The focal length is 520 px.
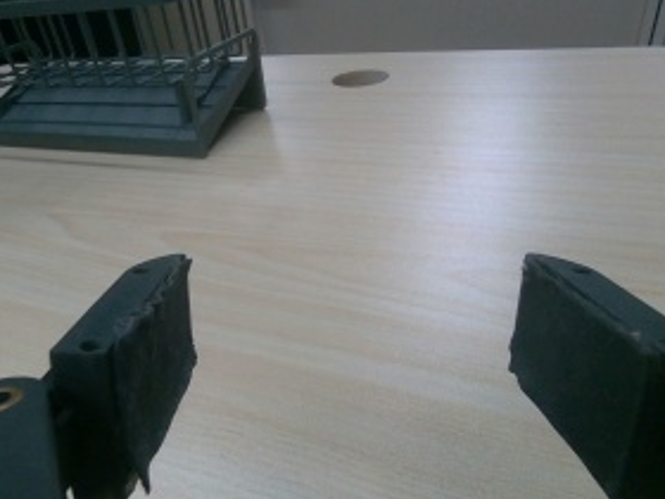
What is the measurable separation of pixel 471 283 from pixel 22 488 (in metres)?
0.181

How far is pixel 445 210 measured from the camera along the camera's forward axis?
25.5cm

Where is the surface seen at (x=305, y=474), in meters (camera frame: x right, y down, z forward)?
(-0.008, 0.063, 0.145)

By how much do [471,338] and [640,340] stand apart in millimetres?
116

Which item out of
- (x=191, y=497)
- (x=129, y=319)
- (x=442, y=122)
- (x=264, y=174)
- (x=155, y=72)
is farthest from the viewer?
(x=155, y=72)

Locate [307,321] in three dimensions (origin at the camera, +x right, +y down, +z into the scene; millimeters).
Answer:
(-10, 28, 198)

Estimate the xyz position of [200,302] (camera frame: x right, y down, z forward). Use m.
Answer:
(-0.055, 0.022, 0.212)

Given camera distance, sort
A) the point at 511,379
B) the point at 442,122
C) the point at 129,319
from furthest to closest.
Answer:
the point at 442,122 > the point at 511,379 > the point at 129,319

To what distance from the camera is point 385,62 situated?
478 millimetres

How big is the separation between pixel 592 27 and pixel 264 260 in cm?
161.0

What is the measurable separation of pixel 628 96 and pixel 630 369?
13.67 inches

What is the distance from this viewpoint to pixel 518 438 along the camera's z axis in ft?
0.489

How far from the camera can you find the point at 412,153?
0.314 metres

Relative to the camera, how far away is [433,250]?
0.751 feet

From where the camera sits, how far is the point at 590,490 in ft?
0.444

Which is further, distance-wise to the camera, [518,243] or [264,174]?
[264,174]

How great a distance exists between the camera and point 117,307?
0.076 metres

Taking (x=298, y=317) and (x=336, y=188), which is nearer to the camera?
(x=298, y=317)

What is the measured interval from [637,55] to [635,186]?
228 mm

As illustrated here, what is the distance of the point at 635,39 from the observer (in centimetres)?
148.5

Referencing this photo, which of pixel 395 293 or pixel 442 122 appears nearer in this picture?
pixel 395 293

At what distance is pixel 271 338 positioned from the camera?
19.1cm

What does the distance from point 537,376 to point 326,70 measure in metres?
0.433
